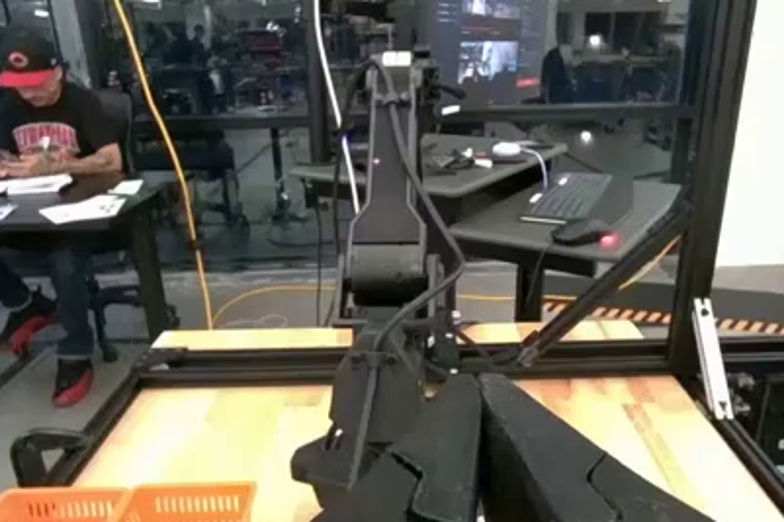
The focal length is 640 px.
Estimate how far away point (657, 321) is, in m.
0.942
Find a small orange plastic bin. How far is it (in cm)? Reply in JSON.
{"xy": [212, 507], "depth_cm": 56.0}
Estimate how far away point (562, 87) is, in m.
3.467
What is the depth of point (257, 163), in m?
3.410
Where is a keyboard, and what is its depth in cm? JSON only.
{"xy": [560, 206], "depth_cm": 126.6}
